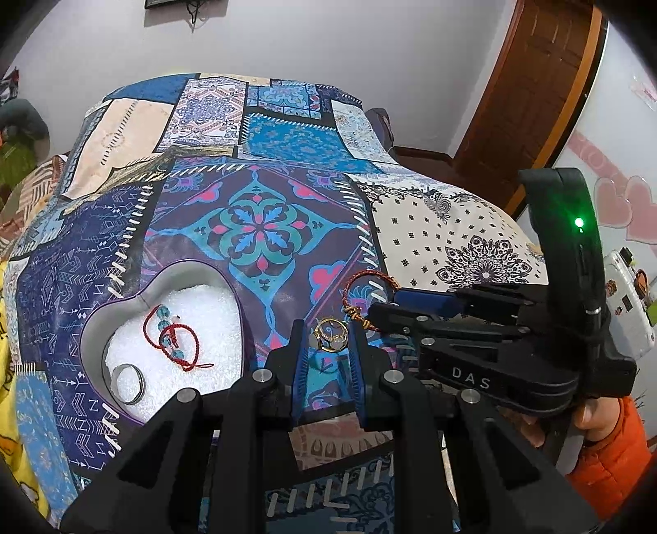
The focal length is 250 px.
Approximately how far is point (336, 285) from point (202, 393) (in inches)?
4.86

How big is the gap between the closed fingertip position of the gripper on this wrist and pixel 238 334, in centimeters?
4.7

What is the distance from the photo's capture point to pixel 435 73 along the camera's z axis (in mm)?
1259

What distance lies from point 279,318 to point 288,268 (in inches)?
1.54

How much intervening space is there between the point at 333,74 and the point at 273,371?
153.5 centimetres

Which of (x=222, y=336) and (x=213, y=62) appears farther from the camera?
(x=213, y=62)

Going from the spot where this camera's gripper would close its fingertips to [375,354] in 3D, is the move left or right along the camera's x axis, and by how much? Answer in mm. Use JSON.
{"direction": "right", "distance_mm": 18}

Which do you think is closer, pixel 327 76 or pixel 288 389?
pixel 288 389

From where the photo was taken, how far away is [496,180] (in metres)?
1.508

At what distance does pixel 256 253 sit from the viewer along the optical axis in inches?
7.05

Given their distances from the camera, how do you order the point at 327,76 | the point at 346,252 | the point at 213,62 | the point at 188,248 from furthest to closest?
the point at 327,76 > the point at 213,62 > the point at 346,252 > the point at 188,248

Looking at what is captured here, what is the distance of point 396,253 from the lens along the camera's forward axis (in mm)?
230

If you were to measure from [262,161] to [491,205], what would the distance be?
1.094 feet

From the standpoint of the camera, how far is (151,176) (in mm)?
205

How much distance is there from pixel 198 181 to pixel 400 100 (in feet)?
5.542

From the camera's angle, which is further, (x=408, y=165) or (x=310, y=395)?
(x=408, y=165)

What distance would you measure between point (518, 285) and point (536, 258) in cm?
12.8

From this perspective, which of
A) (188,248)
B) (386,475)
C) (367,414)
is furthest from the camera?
(188,248)

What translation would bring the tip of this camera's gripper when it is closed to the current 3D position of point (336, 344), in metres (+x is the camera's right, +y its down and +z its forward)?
(0.005, 0.019, 0.033)

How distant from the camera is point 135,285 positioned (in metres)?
0.136

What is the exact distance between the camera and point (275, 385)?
0.075m

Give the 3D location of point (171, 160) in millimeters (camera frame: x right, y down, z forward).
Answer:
(-183, -120, 232)

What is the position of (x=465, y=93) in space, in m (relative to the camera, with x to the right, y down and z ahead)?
(1.073, -1.359, 1.439)

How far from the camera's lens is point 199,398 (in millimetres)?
64

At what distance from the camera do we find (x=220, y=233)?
0.583 feet

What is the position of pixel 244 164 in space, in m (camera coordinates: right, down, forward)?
(-0.090, -0.107, 0.244)

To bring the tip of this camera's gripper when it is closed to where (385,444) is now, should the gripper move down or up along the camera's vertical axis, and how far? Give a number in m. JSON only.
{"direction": "down", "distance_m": 0.071}
